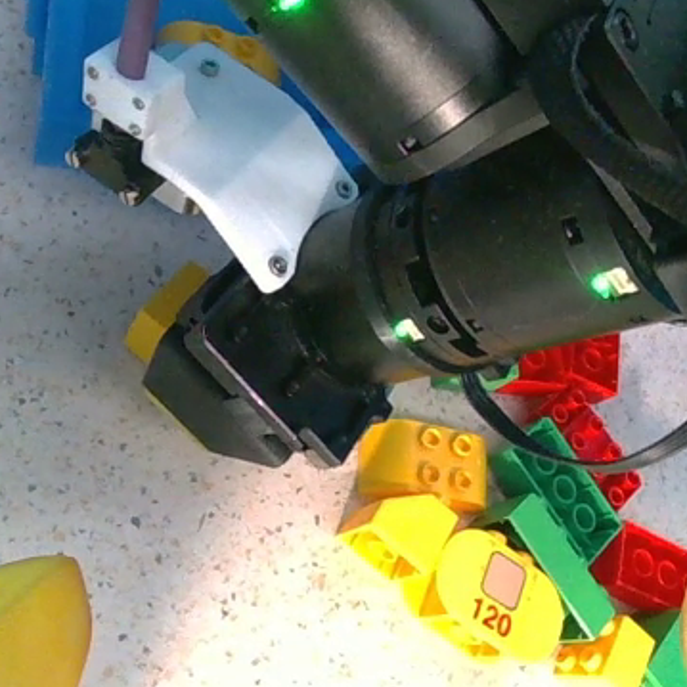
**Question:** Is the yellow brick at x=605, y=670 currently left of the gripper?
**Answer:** no

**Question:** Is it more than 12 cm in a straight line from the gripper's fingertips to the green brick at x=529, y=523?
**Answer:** yes

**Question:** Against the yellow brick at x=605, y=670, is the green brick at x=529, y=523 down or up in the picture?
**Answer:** up

